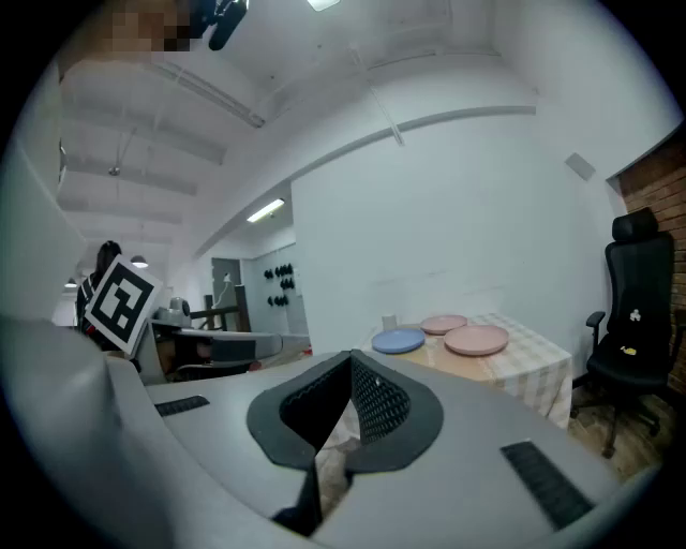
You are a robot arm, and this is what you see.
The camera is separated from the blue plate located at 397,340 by 0.72 m.
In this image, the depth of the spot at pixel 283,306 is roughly 4.00 m.
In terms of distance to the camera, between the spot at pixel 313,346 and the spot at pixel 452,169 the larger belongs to the spot at pixel 313,346.
